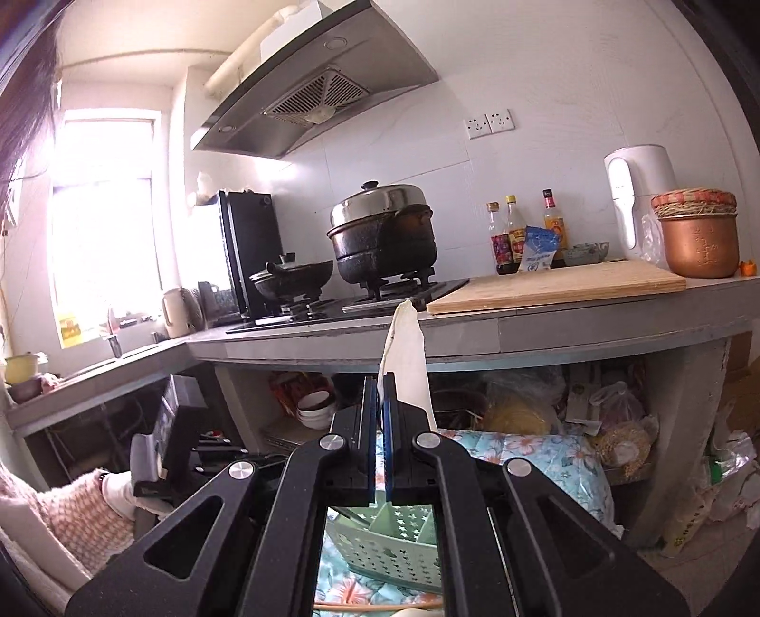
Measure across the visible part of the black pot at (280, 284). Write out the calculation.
Real span ≈ 22.5 cm
Edge pixels: (258, 272), (323, 285)
Apparent span = √((323 − 258)² + (285 − 272)²) = 66 px
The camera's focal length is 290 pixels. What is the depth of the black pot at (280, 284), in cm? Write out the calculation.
Depth = focal length × real span ÷ apparent span = 290 × 22.5 ÷ 66 = 98.9 cm
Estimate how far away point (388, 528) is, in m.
0.302
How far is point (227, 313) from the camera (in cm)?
128.3
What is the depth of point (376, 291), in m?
0.721
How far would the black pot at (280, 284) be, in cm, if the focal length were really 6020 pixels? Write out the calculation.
Depth = focal length × real span ÷ apparent span = 6020 × 22.5 ÷ 66 = 2052.3 cm
